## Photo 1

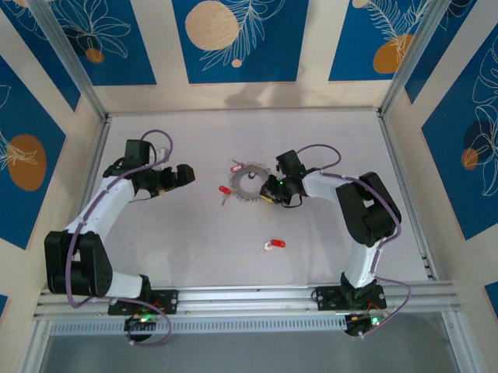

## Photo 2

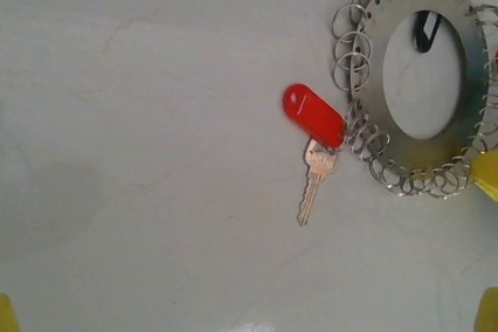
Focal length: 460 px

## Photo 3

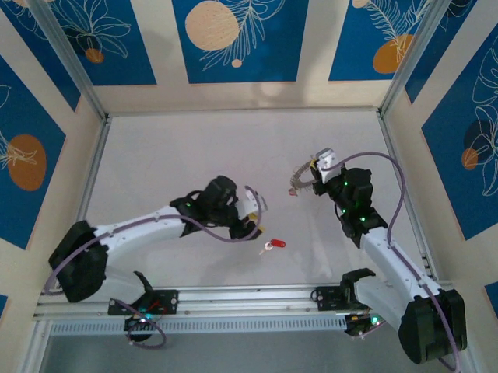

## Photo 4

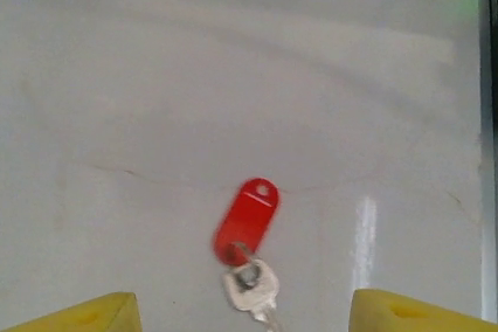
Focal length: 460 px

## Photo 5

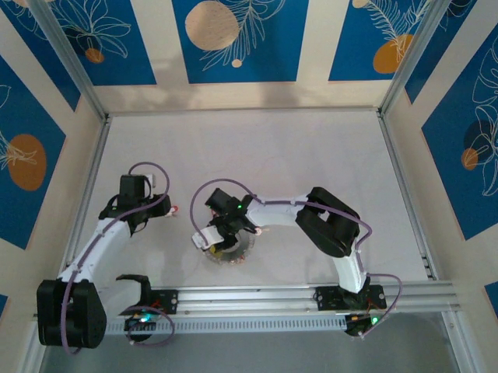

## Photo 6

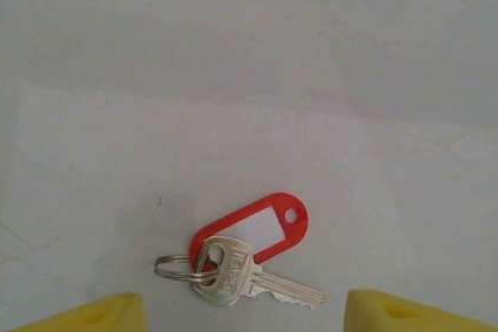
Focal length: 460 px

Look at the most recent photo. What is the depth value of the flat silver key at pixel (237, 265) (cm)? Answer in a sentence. The depth is 17.3 centimeters.
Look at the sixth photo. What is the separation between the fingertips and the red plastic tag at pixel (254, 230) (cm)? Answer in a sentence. The gap is 8.4 centimeters.
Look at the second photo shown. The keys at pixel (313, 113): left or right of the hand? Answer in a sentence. The answer is right.
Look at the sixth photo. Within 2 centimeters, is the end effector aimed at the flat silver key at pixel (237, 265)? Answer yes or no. No
